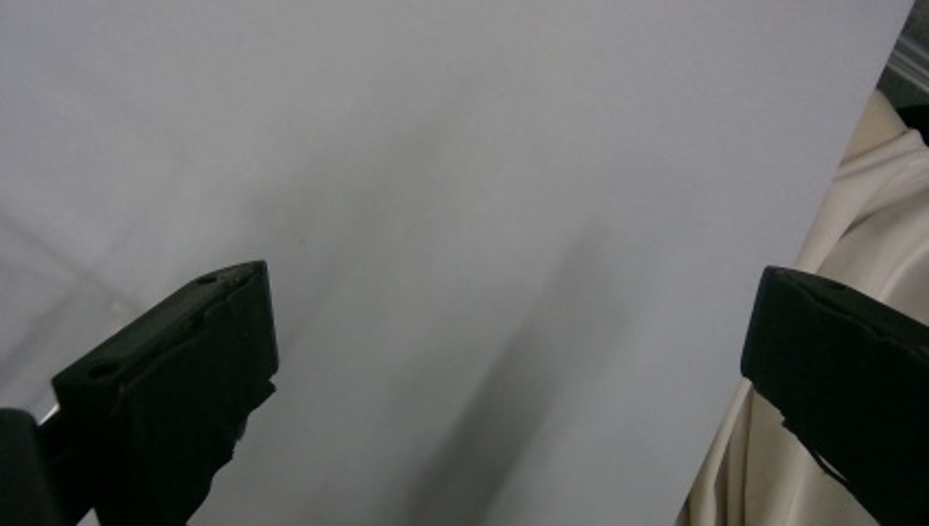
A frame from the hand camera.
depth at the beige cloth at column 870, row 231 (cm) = 21.9
